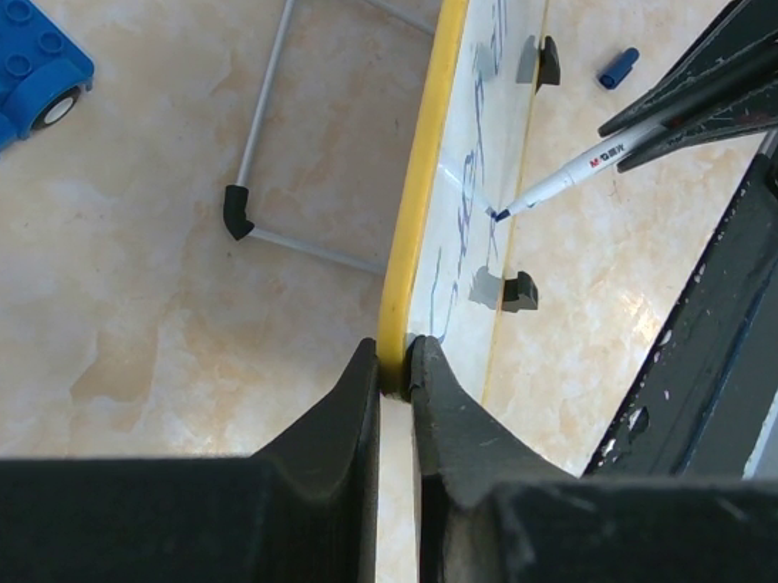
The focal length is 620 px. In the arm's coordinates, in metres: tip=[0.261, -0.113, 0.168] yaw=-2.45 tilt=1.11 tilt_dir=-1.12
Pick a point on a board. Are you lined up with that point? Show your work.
Board: pixel (431, 236)
Spot straight below the gripper: (251, 370)
Offset right in the image ~ 0.000 m
Offset up in the image ~ 0.026 m
Image right, in the arm's axes = (cos(yaw), sin(yaw)) = (cos(-2.45), sin(-2.45)) = (-0.770, -0.638)
Image up, in the arm's axes = (-sin(yaw), cos(yaw)) = (0.638, -0.770)
Move = offset right * image right + offset up * image up = 0.000 * (-0.770, -0.638) + 0.026 * (0.638, -0.770) = (0.017, -0.020) m
Target = tip + move = (0.261, -0.113) + (0.017, -0.020) = (0.278, -0.133) m
Distance to move = sqrt(0.017**2 + (-0.020)**2) = 0.026 m
Lined up (within 0.02 m)? 0.026 >= 0.02, so no
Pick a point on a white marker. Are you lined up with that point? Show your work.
White marker: pixel (608, 152)
Spot straight below the gripper: (251, 370)
Offset right in the image ~ 0.115 m
Offset up in the image ~ 0.088 m
Image right, in the arm's axes = (cos(yaw), sin(yaw)) = (cos(-2.45), sin(-2.45)) = (-0.770, -0.638)
Image up, in the arm's axes = (-sin(yaw), cos(yaw)) = (0.638, -0.770)
Move = offset right * image right + offset up * image up = 0.115 * (-0.770, -0.638) + 0.088 * (0.638, -0.770) = (-0.032, -0.141) m
Target = tip + move = (0.261, -0.113) + (-0.032, -0.141) = (0.229, -0.254) m
Distance to move = sqrt((-0.032)**2 + (-0.141)**2) = 0.145 m
Lined up (within 0.02 m)? 0.145 >= 0.02, so no
